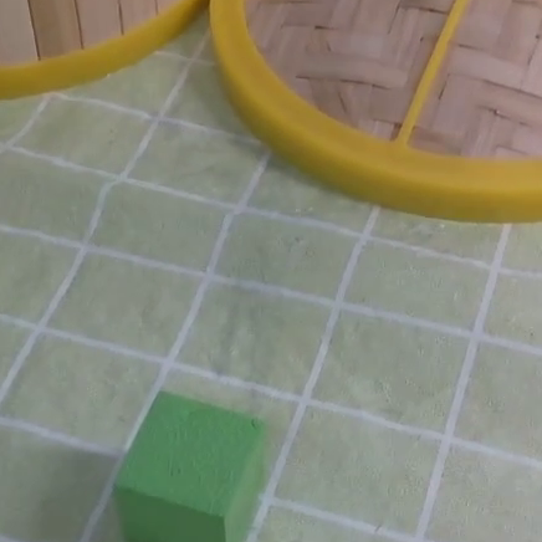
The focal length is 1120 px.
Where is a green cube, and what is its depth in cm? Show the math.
Pixel: (187, 492)
Edge pixels: (123, 460), (256, 501)
Size in the image = sqrt((256 - 123)^2 + (501 - 460)^2) = 139 px
Actual size ≈ 4.2 cm
Distance from the camera = focal length * actual size / size in the image = 1120 * 4.2 / 139 = 33.8 cm
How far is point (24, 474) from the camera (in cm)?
36.4
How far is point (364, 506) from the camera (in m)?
0.356
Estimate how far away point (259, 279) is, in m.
0.413
